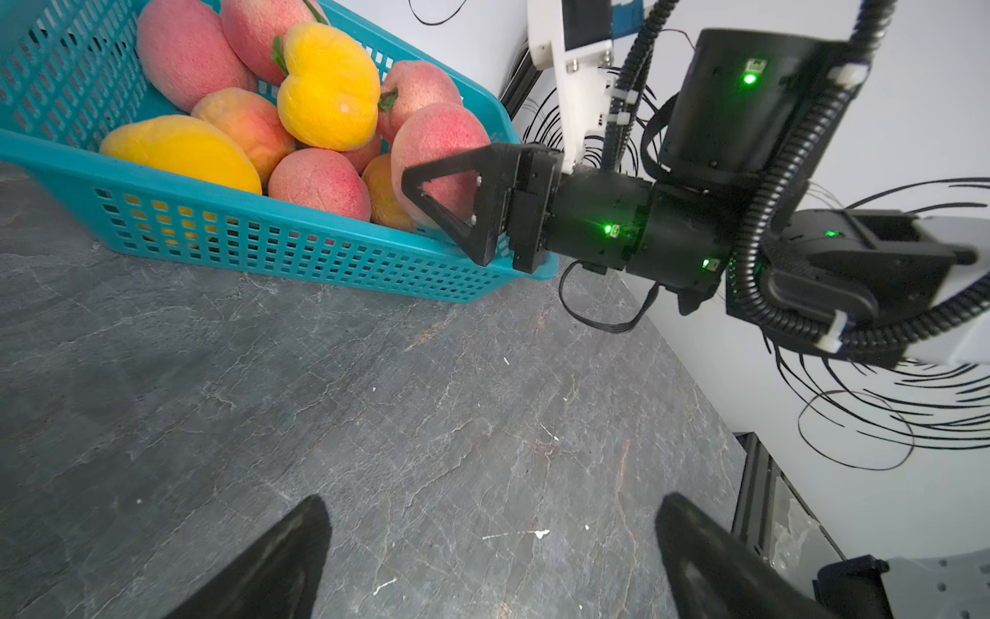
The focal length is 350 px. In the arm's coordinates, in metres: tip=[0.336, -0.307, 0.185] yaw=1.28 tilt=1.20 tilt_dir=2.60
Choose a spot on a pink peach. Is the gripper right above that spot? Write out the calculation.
Pink peach: at (191, 63)
Going straight down, the gripper lands at: (337, 560)
Offset right in the picture ~ -0.194 m
Offset up in the picture ~ 0.279 m
Picture right, in the arm's axes = (cos(yaw), sin(yaw)) = (cos(1.28), sin(1.28)) = (0.287, 0.958)
Picture up, in the arm's axes = (-sin(yaw), cos(yaw)) = (-0.958, 0.287)
Move = offset right * picture right + offset up * picture up = -0.194 * (0.287, 0.958) + 0.279 * (-0.958, 0.287) = (-0.323, -0.106) m
New position = tip + move = (0.336, -0.307) + (-0.323, -0.106) = (0.013, -0.413) m
Distance to move = sqrt((-0.323)**2 + (-0.106)**2) = 0.340 m
Lined up (within 0.02 m)? 0.340 >= 0.02, so no
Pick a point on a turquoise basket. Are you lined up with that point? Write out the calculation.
Turquoise basket: at (142, 222)
Going straight down, the gripper lands at: (337, 560)
Offset right in the picture ~ -0.158 m
Offset up in the picture ~ 0.142 m
Picture right, in the arm's axes = (cos(yaw), sin(yaw)) = (cos(1.28), sin(1.28)) = (0.287, 0.958)
Picture up, in the arm's axes = (-sin(yaw), cos(yaw)) = (-0.958, 0.287)
Move = offset right * picture right + offset up * picture up = -0.158 * (0.287, 0.958) + 0.142 * (-0.958, 0.287) = (-0.181, -0.111) m
New position = tip + move = (0.336, -0.307) + (-0.181, -0.111) = (0.155, -0.418) m
Distance to move = sqrt((-0.181)**2 + (-0.111)**2) = 0.212 m
Lined up (within 0.02 m)? 0.212 >= 0.02, so no
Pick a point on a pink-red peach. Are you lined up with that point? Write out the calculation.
Pink-red peach: at (441, 132)
Going straight down, the gripper lands at: (337, 560)
Offset right in the picture ~ -0.023 m (measured parallel to the ground, though from here the point appears right of the landing spot)
Offset up in the picture ~ 0.213 m
Picture right, in the arm's axes = (cos(yaw), sin(yaw)) = (cos(1.28), sin(1.28)) = (0.287, 0.958)
Picture up, in the arm's axes = (-sin(yaw), cos(yaw)) = (-0.958, 0.287)
Move = offset right * picture right + offset up * picture up = -0.023 * (0.287, 0.958) + 0.213 * (-0.958, 0.287) = (-0.211, 0.039) m
New position = tip + move = (0.336, -0.307) + (-0.211, 0.039) = (0.125, -0.268) m
Distance to move = sqrt((-0.211)**2 + 0.039**2) = 0.215 m
Lined up (within 0.02 m)? 0.215 >= 0.02, so no
